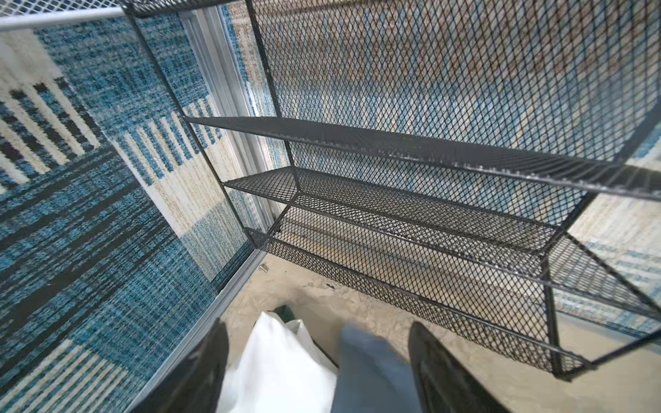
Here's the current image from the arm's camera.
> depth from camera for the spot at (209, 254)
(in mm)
Roughly 392 millimetres from the viewpoint.
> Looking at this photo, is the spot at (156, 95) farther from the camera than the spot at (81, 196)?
yes
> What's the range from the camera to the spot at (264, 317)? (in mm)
Close to 254 millimetres.
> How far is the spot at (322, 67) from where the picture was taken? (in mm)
Estimated at 271 millimetres.
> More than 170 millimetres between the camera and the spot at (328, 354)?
yes
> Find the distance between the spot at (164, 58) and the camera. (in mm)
The spot at (164, 58) sits about 278 millimetres away.
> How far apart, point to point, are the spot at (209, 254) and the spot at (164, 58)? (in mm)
My estimate is 270 millimetres.
